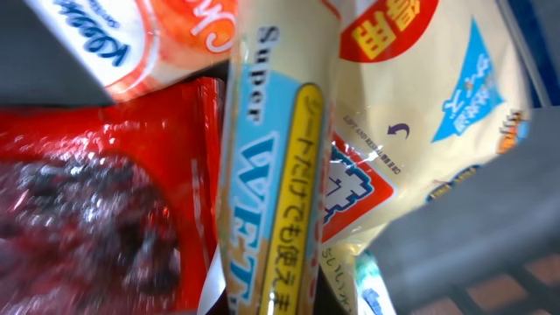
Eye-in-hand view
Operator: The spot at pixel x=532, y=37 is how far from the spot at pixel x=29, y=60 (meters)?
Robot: It comes to 0.201 m.
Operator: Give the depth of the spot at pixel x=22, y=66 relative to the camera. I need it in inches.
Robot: Somewhere near 3.9 in.
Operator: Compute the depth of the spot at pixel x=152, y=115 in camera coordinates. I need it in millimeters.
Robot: The depth is 107 mm.
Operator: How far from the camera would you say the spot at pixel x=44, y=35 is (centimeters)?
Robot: It's about 9.5 cm away.
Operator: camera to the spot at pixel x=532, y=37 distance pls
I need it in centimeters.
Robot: About 12.4 cm from the camera.
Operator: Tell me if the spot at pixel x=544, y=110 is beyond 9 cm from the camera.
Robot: Yes
